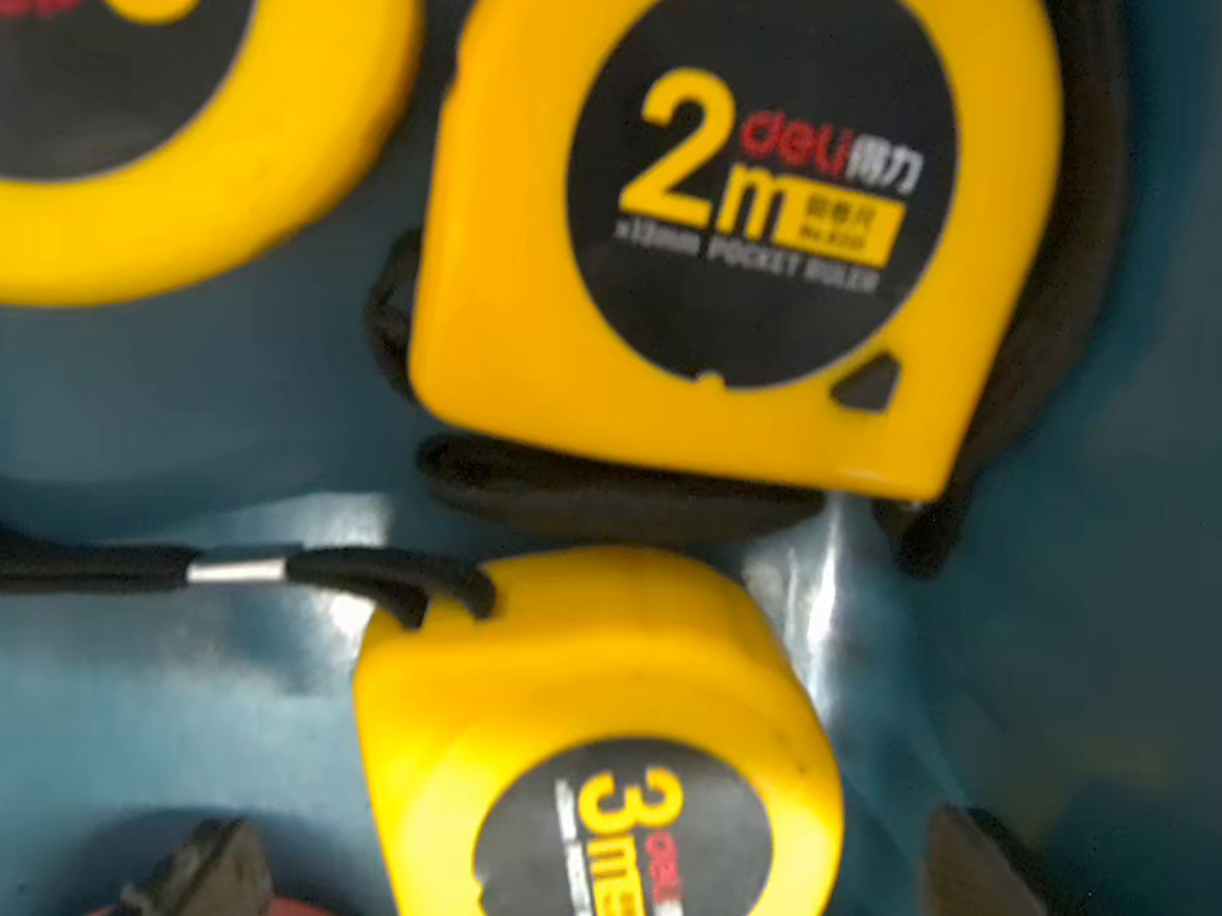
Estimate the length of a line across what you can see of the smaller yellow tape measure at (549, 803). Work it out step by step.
Real span ≈ 4.8 cm
Opposite edges: (383, 844), (824, 736)
Span in the image = √((824 − 383)² + (844 − 736)²) = 454 px
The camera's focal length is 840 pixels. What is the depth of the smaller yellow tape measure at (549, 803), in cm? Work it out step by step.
Distance from the camera = focal length × real span / span in the image = 840 × 4.8 / 454 = 8.9 cm
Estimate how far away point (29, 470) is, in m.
0.10
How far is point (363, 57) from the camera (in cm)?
6.1
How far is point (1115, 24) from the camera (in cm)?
7.6
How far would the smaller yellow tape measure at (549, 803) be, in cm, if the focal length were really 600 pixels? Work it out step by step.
Distance from the camera = focal length × real span / span in the image = 600 × 4.8 / 454 = 6.3 cm
